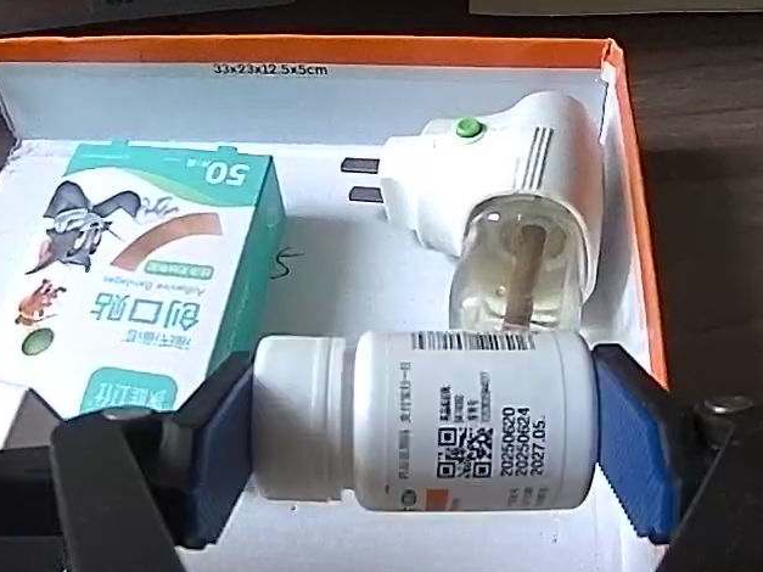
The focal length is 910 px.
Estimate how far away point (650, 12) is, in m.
0.366
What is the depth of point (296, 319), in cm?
27.3
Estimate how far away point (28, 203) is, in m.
0.312
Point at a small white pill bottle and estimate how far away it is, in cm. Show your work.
Position in the image: (416, 422)
Edge pixels: (425, 331), (425, 511)
Apparent span = 511 - 331 = 180 px
Actual span ≈ 2.7 cm
Distance from the camera = focal length × actual span / apparent span = 910 × 2.7 / 180 = 13.7 cm
